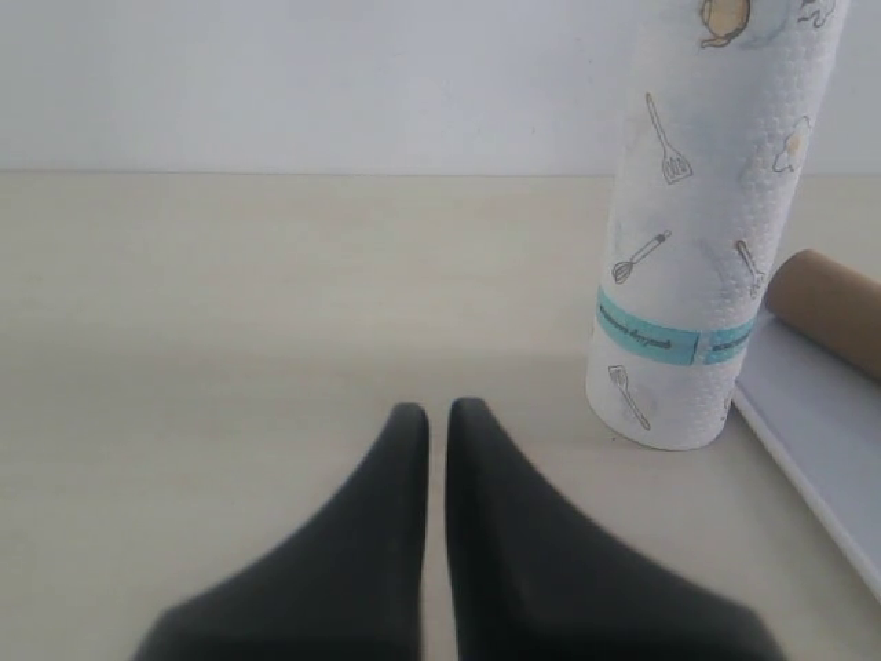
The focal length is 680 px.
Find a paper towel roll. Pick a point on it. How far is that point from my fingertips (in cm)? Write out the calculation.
Where the fingertips would meet: at (447, 480), depth: about 12.0 cm
Paper towel roll: at (704, 247), depth: about 30.2 cm
Forward = object depth - fingertip depth = 30.2 - 12.0 = 18.2 cm
Right of the fingertips: about 11.6 cm
Down from the fingertips: about -5.5 cm
Distance = sqrt(forward^2 + right^2 + down^2) = sqrt(18.2^2 + 11.6^2 + (-5.5)^2) = 22.3 cm
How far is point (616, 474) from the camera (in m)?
0.34
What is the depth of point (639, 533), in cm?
31.4
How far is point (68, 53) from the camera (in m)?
0.59
